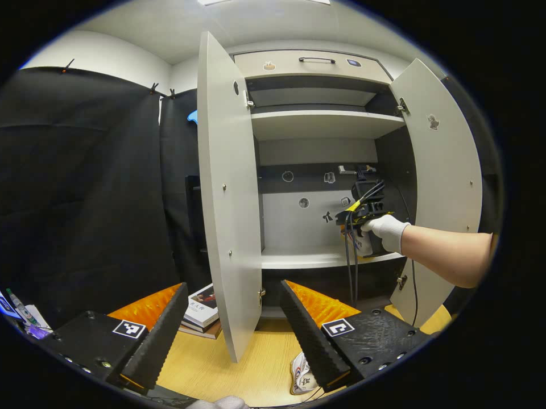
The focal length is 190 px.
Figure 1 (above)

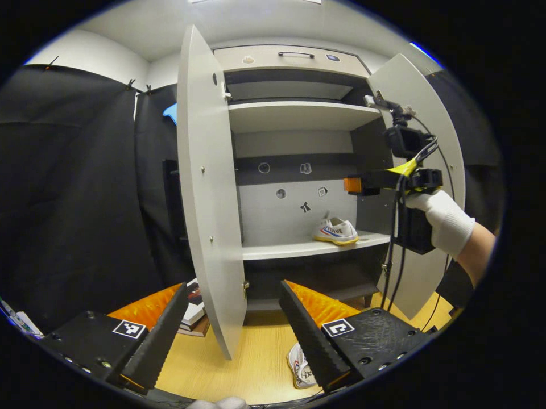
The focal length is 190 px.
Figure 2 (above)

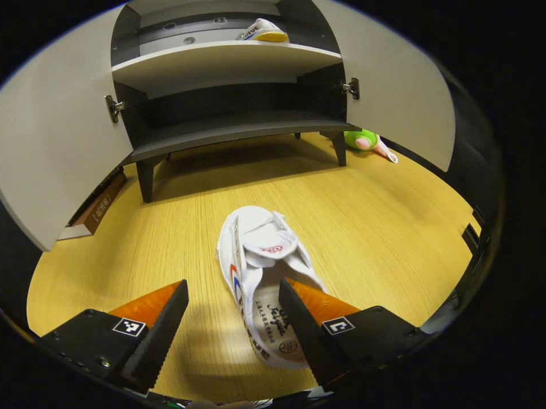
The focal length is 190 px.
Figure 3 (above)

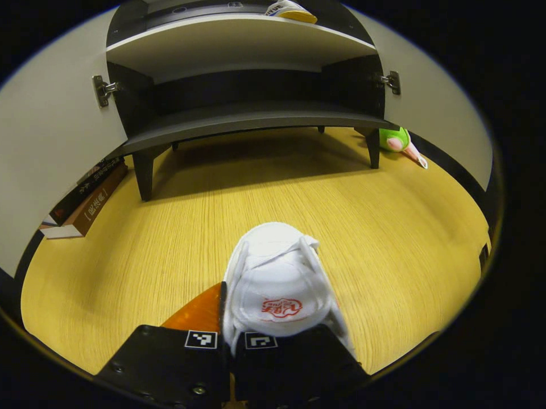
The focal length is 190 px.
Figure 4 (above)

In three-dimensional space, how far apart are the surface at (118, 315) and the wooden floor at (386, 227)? 35.9 cm
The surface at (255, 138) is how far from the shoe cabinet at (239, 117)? 27.8 cm
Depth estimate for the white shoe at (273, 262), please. 14.9 cm
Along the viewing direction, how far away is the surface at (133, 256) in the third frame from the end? 62.3 cm
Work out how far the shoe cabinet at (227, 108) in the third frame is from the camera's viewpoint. 48.7 cm
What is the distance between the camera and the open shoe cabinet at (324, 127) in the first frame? 47.6 cm
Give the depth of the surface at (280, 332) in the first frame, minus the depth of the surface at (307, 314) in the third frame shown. 37.8 cm
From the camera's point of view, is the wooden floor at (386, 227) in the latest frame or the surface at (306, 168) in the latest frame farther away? The surface at (306, 168) in the latest frame
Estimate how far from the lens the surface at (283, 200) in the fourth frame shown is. 26.5 cm
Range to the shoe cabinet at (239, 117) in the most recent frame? 21.3 cm
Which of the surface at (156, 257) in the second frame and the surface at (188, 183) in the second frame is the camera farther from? The surface at (156, 257) in the second frame
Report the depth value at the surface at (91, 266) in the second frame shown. 38.6 cm
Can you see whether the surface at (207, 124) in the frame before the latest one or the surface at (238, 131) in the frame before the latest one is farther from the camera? The surface at (207, 124) in the frame before the latest one
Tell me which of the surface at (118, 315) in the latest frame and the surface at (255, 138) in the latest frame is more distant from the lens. The surface at (255, 138) in the latest frame
